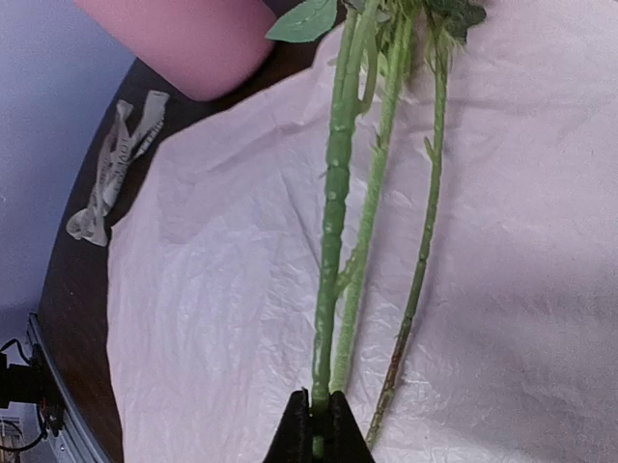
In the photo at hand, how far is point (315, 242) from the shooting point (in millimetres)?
177

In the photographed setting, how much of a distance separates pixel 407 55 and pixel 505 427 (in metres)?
0.207

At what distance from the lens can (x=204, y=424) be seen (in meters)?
0.188

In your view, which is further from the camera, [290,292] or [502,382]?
[290,292]

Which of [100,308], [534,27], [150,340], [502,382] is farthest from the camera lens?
[100,308]

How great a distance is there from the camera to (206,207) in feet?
0.745

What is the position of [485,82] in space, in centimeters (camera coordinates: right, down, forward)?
(10.0, -8.6, 16.0)

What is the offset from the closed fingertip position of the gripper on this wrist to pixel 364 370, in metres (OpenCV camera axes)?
(0.023, 0.015, 0.058)

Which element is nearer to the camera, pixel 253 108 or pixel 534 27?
pixel 534 27

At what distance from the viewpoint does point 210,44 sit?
0.229 meters

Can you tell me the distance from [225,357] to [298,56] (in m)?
0.242

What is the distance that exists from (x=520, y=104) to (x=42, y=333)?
708mm

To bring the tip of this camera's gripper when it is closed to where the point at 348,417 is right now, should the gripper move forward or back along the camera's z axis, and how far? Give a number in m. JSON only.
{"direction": "back", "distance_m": 0.019}

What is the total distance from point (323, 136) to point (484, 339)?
0.140m

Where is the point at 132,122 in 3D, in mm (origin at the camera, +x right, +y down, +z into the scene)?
(-264, -156, 412)

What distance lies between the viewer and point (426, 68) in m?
0.182

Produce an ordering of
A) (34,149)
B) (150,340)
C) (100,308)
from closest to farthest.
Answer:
1. (150,340)
2. (100,308)
3. (34,149)

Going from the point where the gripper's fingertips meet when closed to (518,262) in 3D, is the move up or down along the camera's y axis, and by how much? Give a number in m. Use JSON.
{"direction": "up", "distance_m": 0.039}

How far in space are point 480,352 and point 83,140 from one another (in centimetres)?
74.9

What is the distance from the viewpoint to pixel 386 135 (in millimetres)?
174

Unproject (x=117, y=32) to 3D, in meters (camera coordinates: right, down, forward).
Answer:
(-0.162, -0.163, 0.202)

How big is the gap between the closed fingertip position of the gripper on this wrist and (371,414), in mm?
66

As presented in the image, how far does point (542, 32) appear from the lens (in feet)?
0.482

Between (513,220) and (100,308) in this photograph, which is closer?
(513,220)

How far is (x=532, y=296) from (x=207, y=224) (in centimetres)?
20.1

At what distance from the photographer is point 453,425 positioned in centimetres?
12.0

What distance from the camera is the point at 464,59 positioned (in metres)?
0.171
